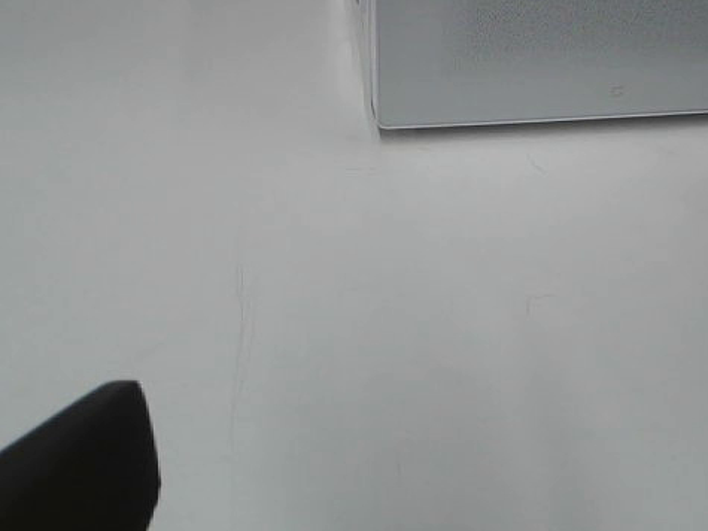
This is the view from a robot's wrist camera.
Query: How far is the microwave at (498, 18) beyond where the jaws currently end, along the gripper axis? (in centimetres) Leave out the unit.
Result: 38.8
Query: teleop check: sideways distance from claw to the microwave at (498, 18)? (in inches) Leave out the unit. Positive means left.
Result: -1.4
